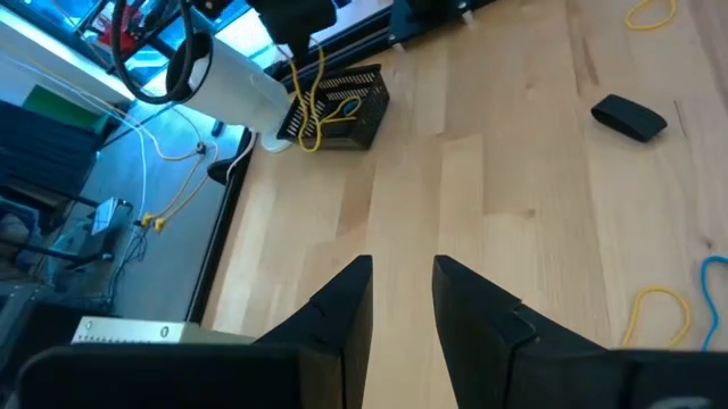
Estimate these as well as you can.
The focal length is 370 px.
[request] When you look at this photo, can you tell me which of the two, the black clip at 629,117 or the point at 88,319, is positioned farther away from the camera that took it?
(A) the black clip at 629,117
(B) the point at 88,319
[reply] (B)
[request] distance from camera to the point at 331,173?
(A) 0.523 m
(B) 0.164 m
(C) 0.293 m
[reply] (A)
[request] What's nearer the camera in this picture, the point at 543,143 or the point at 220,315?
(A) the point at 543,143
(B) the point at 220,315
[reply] (A)
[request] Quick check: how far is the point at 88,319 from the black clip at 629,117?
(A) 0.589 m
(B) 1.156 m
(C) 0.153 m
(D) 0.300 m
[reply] (A)
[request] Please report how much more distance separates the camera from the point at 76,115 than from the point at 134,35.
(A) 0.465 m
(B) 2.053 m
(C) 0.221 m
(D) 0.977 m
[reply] (B)
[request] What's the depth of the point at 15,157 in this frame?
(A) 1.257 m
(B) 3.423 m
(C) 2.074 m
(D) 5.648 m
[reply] (B)
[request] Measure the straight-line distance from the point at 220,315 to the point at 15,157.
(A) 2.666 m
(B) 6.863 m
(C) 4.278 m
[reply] (C)
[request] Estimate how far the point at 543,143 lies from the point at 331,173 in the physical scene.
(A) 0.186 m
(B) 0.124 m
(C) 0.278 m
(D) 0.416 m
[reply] (C)
